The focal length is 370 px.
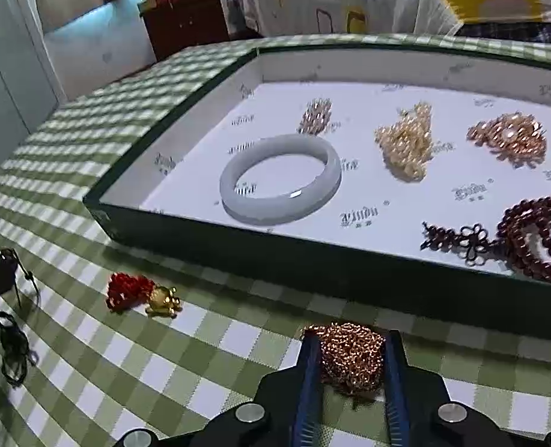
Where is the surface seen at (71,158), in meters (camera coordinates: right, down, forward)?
(-0.218, -0.070, 0.344)

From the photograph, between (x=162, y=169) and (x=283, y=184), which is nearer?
(x=283, y=184)

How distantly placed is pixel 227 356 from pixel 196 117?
186 millimetres

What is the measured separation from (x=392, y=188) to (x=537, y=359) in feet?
0.366

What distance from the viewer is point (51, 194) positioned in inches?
11.77

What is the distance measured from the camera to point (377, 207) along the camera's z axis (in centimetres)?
17.8

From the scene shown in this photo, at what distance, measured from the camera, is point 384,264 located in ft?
0.375

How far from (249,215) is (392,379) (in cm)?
11.9

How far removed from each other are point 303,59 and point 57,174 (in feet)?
0.853

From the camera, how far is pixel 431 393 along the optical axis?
3.10 inches

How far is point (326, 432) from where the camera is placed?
11.0 centimetres

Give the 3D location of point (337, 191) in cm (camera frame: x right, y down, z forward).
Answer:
(3.2, -1.7, 19.3)

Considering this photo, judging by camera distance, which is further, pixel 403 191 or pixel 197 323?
pixel 403 191

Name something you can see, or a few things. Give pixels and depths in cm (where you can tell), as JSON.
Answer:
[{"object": "rose-gold chain", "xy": [353, 356]}, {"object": "red-and-gold charm", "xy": [144, 296], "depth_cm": 17.3}, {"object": "tray", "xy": [402, 263], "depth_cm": 11.0}]

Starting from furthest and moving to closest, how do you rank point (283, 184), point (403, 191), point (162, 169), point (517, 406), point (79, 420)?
point (162, 169) → point (283, 184) → point (403, 191) → point (79, 420) → point (517, 406)

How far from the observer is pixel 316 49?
0.288 m

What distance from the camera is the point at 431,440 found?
0.064 m

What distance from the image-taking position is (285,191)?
203mm
